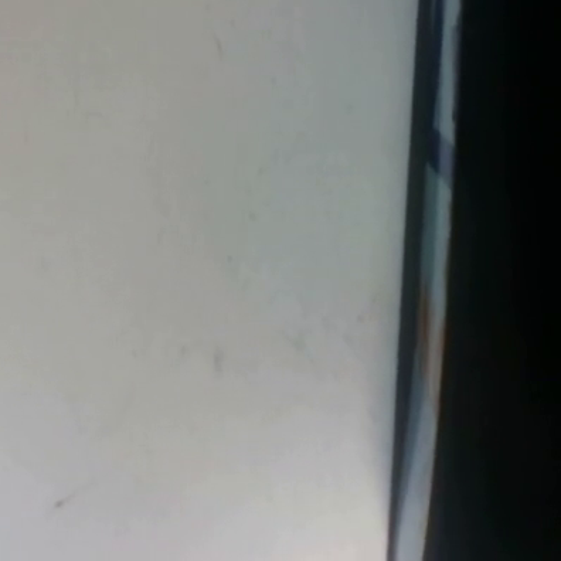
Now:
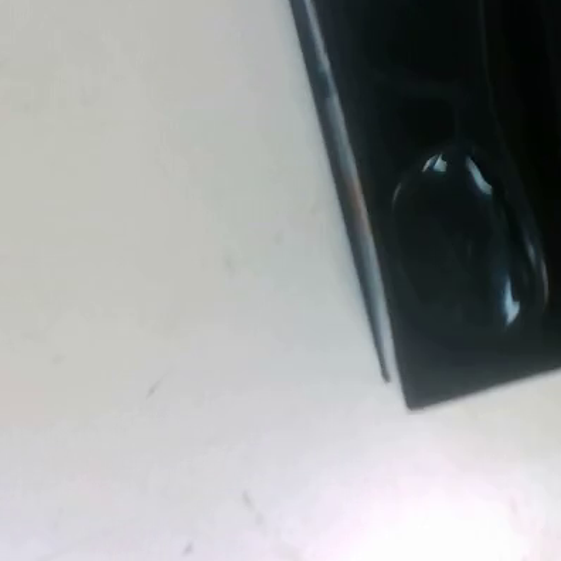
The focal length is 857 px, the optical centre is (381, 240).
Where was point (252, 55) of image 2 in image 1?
[339, 76]
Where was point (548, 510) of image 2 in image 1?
out of view
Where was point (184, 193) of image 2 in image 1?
[183, 245]
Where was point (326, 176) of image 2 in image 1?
[394, 277]
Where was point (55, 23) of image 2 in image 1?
out of view
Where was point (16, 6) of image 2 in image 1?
out of view
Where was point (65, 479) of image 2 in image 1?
out of view
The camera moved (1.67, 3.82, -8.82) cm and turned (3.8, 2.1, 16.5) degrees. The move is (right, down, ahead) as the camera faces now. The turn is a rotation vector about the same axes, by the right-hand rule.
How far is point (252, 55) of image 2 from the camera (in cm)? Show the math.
Match in image 1: (339, 76)
Lens distortion: small
Without the rotation = (339, 76) rotated by (-3.8, -2.1, -16.5) degrees = (272, 156)
Disparity in y = 156 - 55 = 101 px
Pixels from centre = 156 - 240 = -84 px
Depth = (focal length * move down - pixels from centre * move ahead) / disparity = (857 * 3.82 - (-84) * (-8.82)) / 101 = (3273.74 - 740.88) / 101 = 2532.86 / 101 = 25.1 cm
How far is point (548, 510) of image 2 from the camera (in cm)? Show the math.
Match in image 1: out of view, so can't triangulate
Depth ~ 29.1 cm
